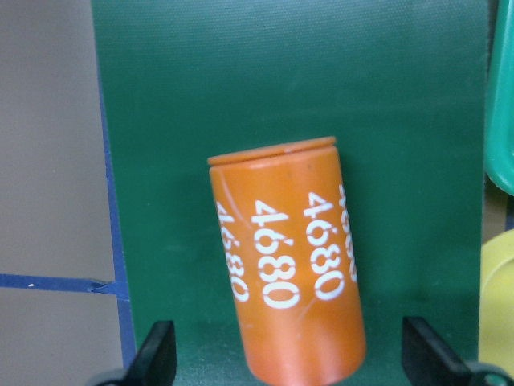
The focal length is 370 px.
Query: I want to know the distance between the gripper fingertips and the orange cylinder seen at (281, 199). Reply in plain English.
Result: The gap between the jaw tips and the orange cylinder seen at (281, 199) is about 73 mm.
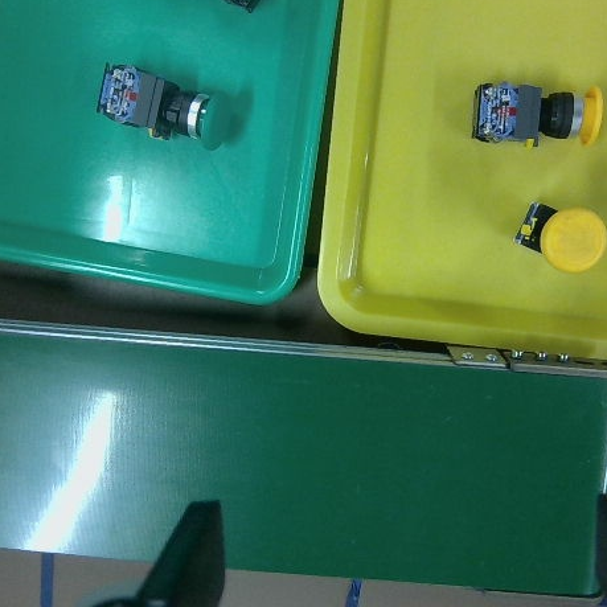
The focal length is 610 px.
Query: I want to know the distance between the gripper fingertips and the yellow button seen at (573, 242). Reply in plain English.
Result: The gap between the jaw tips and the yellow button seen at (573, 242) is about 242 mm.
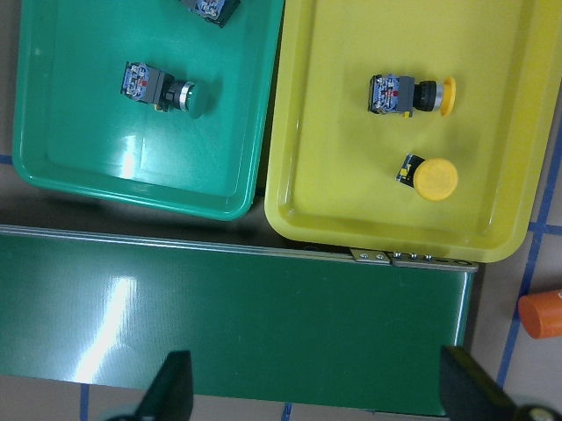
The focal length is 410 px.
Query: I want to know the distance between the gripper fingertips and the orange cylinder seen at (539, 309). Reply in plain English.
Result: The gap between the jaw tips and the orange cylinder seen at (539, 309) is about 364 mm.
